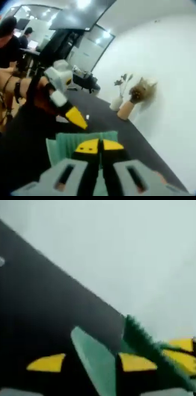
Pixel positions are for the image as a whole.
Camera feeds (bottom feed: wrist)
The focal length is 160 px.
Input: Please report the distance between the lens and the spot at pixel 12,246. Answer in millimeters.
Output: 331
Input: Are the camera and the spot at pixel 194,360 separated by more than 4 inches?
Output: yes
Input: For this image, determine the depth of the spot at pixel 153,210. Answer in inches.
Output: 22.3
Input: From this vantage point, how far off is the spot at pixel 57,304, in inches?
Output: 12.1
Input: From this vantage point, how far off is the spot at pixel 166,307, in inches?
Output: 30.6
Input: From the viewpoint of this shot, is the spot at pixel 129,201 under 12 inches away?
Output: no
